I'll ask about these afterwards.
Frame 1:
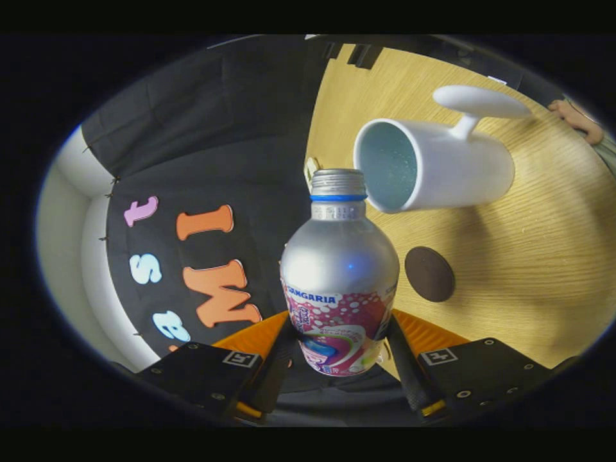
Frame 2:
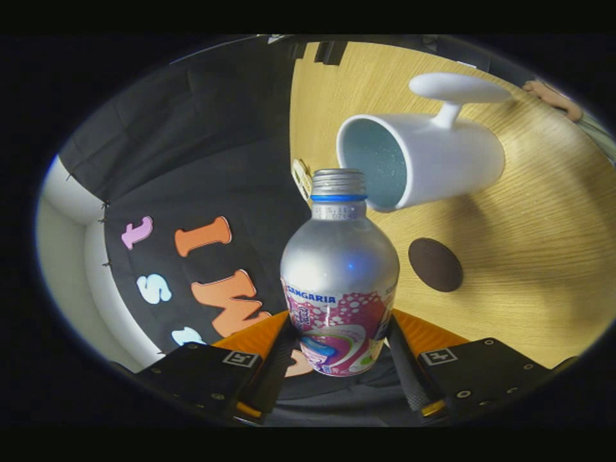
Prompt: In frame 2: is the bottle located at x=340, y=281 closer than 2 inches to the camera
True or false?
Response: False.

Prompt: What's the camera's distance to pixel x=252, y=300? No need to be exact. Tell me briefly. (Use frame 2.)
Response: Looks like 25 inches.

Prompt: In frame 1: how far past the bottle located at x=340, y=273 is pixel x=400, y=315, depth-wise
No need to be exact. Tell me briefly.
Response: That's about 1 inch.

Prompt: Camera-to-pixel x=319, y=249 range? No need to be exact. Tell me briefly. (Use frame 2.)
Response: Close to 4 inches.

